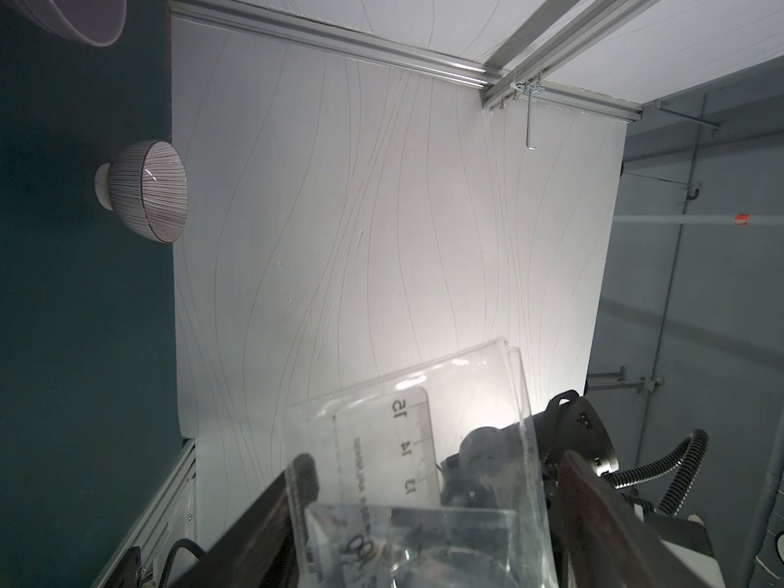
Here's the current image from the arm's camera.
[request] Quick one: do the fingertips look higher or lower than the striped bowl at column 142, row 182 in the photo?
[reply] Lower.
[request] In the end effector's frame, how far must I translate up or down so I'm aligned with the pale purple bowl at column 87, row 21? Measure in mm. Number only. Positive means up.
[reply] 145
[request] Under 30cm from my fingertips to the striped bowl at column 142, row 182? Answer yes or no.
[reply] No.
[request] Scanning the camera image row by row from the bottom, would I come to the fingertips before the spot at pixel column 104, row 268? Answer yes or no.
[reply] Yes.
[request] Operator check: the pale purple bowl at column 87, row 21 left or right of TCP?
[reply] left
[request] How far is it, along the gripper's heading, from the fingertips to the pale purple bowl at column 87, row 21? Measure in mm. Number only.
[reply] 261
